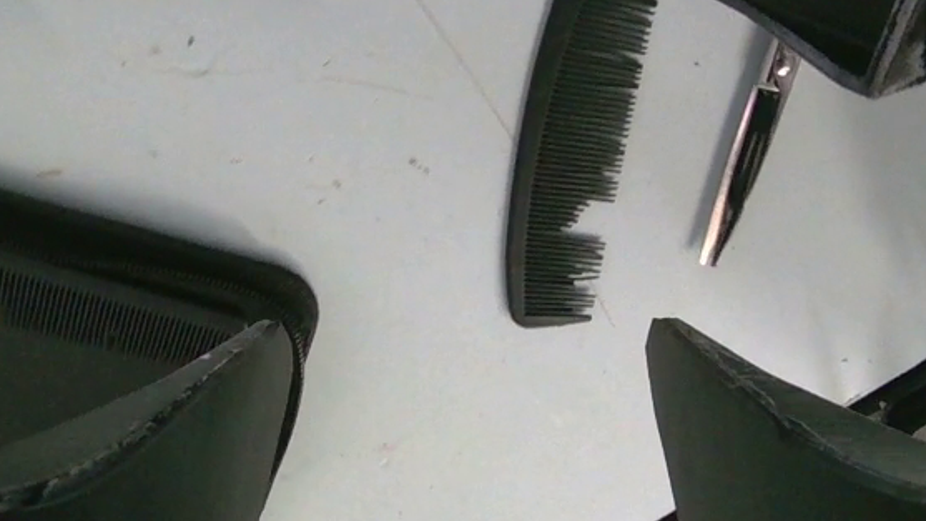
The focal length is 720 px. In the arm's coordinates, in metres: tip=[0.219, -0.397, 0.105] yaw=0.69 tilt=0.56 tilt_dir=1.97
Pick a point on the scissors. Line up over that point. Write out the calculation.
Scissors: at (770, 94)
Spot straight below the gripper: (420, 213)
Gap right in the picture ≈ 0.119 m
Gap up in the picture ≈ 0.036 m
Picture right, in the arm's axes = (cos(yaw), sin(yaw)) = (cos(0.69), sin(0.69)) = (0.771, 0.637)
Picture up, in the arm's axes = (-sin(yaw), cos(yaw)) = (-0.637, 0.771)
Move = gap right × picture right + gap up × picture up = 0.119 × (0.771, 0.637) + 0.036 × (-0.637, 0.771) = (0.069, 0.104) m
New position = tip + move = (0.219, -0.397) + (0.069, 0.104) = (0.288, -0.293) m
Distance to move = √(0.069² + 0.104²) = 0.125 m
Lined up to begin with (within 0.02 m)? 0.125 ≥ 0.02, so no
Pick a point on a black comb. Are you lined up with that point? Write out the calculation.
Black comb: at (584, 82)
Spot straight below the gripper: (420, 213)
Gap right in the picture ≈ 0.053 m
Gap up in the picture ≈ 0.041 m
Picture right, in the arm's axes = (cos(yaw), sin(yaw)) = (cos(0.69), sin(0.69)) = (0.771, 0.637)
Picture up, in the arm's axes = (-sin(yaw), cos(yaw)) = (-0.637, 0.771)
Move = gap right × picture right + gap up × picture up = 0.053 × (0.771, 0.637) + 0.041 × (-0.637, 0.771) = (0.015, 0.065) m
New position = tip + move = (0.219, -0.397) + (0.015, 0.065) = (0.234, -0.332) m
Distance to move = √(0.015² + 0.065²) = 0.067 m
Lined up (within 0.02 m)? 0.067 ≥ 0.02, so no
